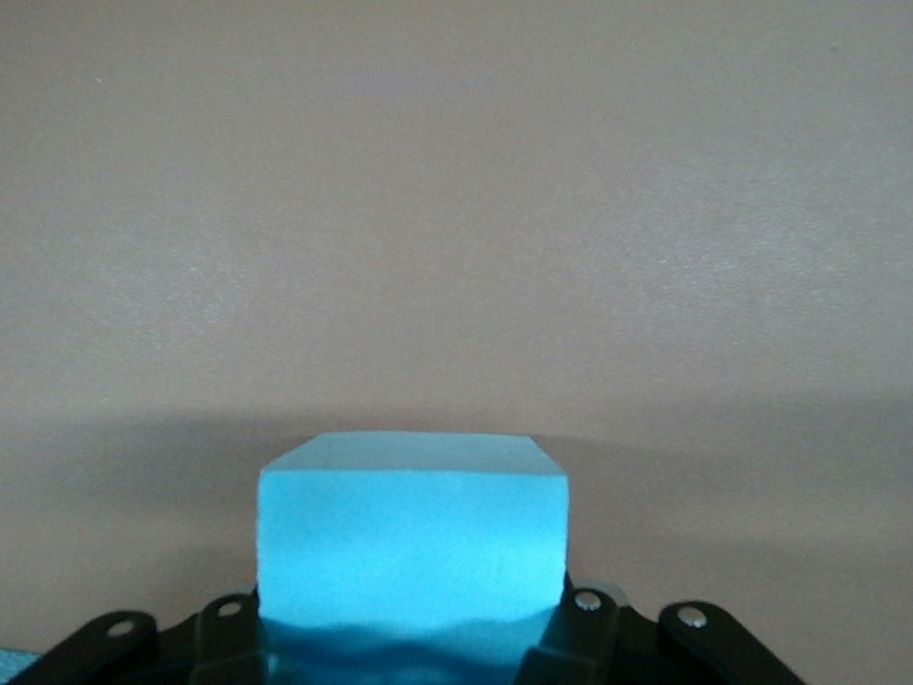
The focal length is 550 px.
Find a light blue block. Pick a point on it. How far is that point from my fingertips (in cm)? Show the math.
Where the fingertips would meet: at (423, 545), depth ~ 16.4 cm
Light blue block: at (410, 548), depth ~ 10.8 cm
Ahead = object depth - fingertip depth = 10.8 - 16.4 = -5.6 cm
Right of the fingertips ~ 0.1 cm
Down from the fingertips ~ -2.0 cm
Distance = sqrt(ahead**2 + right**2 + down**2) = sqrt((-5.6)**2 + 0.1**2 + (-2.0)**2) = 5.9 cm
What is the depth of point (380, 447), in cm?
13.8
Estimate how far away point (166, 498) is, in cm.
19.2
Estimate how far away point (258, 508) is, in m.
0.107
